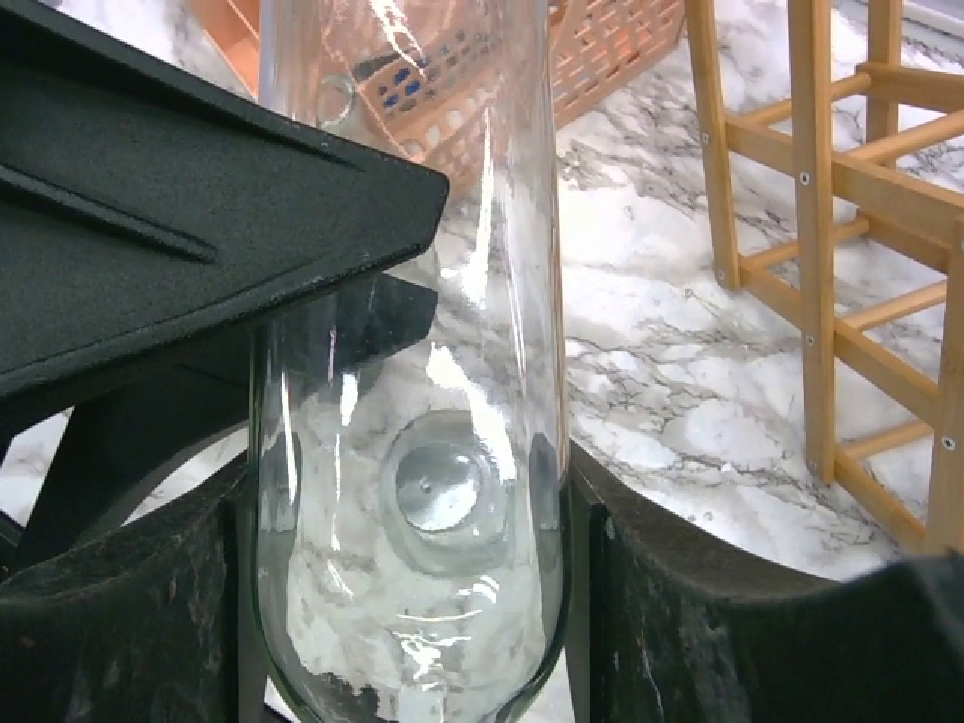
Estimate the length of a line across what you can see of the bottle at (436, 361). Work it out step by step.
True span ≈ 5.5 cm
Endpoints: (256, 361), (562, 361)
Apparent span = 562 − 256 = 306 px
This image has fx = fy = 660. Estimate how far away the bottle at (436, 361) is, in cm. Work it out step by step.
Depth = focal length × true span / apparent span = 660 × 5.5 / 306 = 11.9 cm
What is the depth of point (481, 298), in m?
0.114
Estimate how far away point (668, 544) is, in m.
0.084
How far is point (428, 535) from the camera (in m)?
0.106
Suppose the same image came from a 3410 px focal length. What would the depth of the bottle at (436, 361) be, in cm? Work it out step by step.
Depth = focal length × true span / apparent span = 3410 × 5.5 / 306 = 61.3 cm
